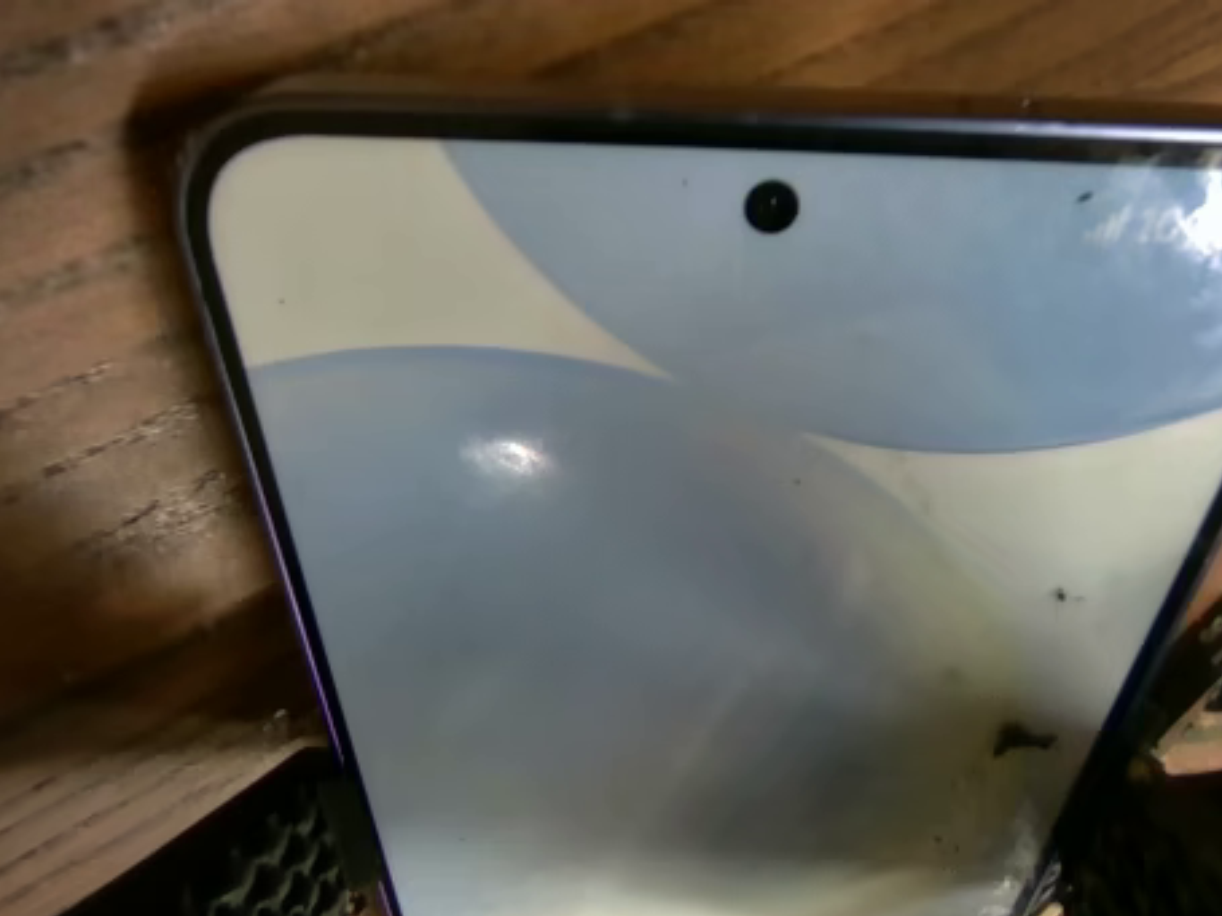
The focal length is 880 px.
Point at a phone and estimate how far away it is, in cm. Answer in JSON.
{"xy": [758, 404], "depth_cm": 6.3}
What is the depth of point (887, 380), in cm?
6.1
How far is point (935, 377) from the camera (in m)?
0.061
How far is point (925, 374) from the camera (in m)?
0.061
